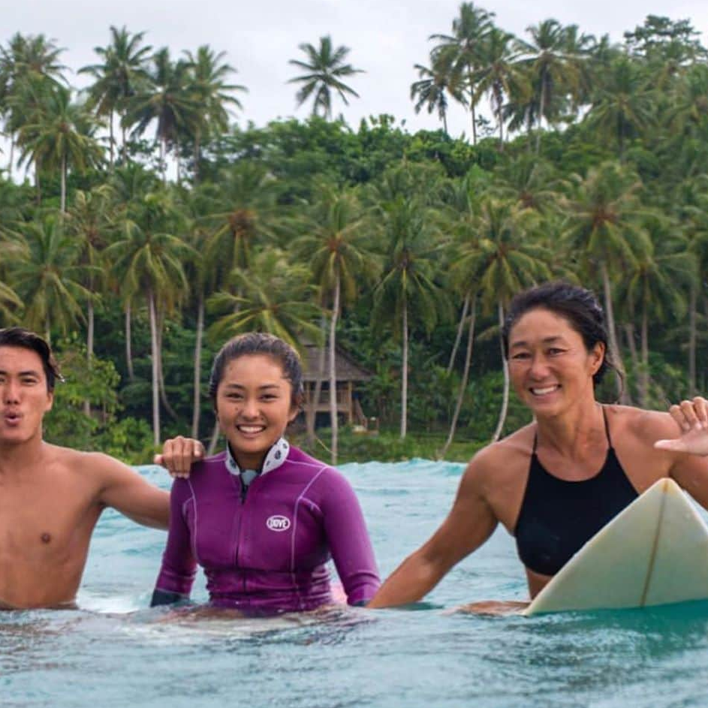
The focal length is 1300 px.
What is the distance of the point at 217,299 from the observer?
38893mm

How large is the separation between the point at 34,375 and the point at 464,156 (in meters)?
52.4

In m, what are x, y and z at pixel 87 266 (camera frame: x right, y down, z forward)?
(-8.35, -2.75, 40.72)

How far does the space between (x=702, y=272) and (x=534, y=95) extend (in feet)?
68.2

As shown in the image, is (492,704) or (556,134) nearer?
(492,704)

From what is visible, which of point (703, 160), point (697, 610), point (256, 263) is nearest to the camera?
point (697, 610)

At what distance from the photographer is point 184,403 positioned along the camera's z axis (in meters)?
43.0

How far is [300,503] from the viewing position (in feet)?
15.7

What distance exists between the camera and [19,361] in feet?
16.3

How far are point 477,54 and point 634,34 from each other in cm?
1388

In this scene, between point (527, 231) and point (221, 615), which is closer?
point (221, 615)

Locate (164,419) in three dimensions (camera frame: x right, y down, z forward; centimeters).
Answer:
(-628, 217, 4308)

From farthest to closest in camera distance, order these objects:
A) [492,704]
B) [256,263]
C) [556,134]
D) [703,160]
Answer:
[556,134] > [703,160] > [256,263] > [492,704]

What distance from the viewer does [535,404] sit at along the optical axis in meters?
4.26

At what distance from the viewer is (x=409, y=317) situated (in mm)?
41978

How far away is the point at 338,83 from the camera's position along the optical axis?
6157 cm

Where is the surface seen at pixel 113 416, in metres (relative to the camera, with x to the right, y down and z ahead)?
(-7.44, 1.93, 40.18)

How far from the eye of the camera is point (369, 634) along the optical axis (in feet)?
14.5

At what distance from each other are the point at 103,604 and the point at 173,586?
5.65 feet

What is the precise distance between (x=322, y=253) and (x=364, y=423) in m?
7.60

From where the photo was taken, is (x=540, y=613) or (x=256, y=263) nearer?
(x=540, y=613)

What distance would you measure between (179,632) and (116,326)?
40.8m

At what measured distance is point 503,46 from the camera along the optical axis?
60.0 m
